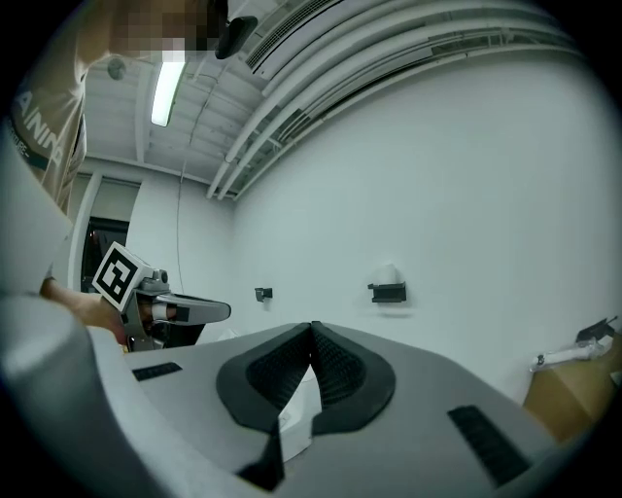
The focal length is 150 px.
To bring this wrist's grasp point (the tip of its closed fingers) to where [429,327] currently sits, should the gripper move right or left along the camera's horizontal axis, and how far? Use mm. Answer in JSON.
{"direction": "right", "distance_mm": 551}

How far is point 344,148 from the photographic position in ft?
3.134

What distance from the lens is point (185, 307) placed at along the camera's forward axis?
0.480ft

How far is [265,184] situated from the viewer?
165.9 cm

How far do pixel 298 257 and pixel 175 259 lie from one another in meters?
1.723

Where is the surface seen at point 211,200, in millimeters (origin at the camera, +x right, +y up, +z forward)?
(-1627, 769, 2056)

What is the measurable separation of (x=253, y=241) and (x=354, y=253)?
127.0cm

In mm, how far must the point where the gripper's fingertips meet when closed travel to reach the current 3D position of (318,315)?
935

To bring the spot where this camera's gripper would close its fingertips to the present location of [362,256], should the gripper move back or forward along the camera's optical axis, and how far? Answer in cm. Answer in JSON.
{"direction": "forward", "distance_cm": 69.2}

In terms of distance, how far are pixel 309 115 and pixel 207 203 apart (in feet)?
6.388

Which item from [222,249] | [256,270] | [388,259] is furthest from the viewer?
[222,249]

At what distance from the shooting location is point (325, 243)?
0.982m

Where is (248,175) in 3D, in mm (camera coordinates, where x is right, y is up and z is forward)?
(-1045, 1199, 2172)

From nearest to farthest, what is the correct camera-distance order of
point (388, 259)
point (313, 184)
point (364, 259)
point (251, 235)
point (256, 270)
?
point (388, 259) < point (364, 259) < point (313, 184) < point (256, 270) < point (251, 235)

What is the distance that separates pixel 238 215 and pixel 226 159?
92.1 centimetres

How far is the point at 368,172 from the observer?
817 millimetres

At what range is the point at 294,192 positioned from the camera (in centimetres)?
126.2

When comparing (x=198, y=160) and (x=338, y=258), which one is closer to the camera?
(x=338, y=258)

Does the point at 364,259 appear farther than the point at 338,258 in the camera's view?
No

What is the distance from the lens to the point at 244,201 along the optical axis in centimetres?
205.3

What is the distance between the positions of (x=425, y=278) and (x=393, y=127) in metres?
0.925

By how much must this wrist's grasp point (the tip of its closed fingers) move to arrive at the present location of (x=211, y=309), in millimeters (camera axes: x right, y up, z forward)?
(-131, -32, 64)

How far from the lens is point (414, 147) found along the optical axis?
0.633m

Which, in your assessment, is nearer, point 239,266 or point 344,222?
point 344,222

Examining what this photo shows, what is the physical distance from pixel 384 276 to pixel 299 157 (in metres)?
1.289

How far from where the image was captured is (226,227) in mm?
2146

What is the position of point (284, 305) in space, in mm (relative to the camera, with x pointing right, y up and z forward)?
(-232, -489, 1186)
